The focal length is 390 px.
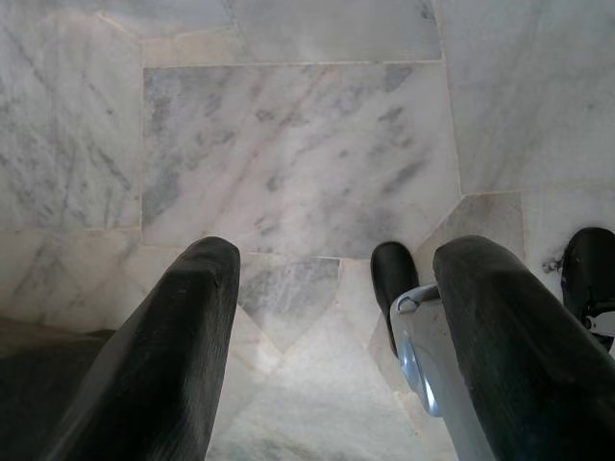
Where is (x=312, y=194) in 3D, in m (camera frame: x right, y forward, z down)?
(0.009, 0.636, -0.057)

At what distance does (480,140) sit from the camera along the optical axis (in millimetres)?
590

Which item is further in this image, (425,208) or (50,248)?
(50,248)

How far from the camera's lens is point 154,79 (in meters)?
0.670

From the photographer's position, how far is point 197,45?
0.651 m

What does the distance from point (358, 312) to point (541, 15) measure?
0.528 meters

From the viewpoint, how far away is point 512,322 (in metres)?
0.065

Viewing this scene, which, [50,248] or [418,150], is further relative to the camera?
[50,248]

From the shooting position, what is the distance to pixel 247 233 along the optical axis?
660 mm

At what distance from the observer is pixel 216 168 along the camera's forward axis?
0.661m

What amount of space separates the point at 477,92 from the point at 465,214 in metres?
0.187

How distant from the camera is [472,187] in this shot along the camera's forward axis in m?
0.596

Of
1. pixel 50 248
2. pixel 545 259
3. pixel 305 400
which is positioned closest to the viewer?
pixel 545 259

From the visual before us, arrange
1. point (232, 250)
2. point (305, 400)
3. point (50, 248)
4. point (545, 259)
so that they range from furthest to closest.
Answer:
1. point (50, 248)
2. point (305, 400)
3. point (545, 259)
4. point (232, 250)

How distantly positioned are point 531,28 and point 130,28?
2.139ft

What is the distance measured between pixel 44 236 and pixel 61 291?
0.110 meters

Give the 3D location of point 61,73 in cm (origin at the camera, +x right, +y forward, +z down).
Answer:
(-44.7, 70.3, -28.3)

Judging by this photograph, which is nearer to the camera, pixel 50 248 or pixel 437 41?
pixel 437 41

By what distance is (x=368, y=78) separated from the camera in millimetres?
608

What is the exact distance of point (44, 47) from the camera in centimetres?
70.5

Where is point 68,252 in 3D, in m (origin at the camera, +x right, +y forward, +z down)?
(-0.451, 0.732, 0.044)

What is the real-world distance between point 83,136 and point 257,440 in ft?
2.061

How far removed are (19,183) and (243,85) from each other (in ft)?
1.570
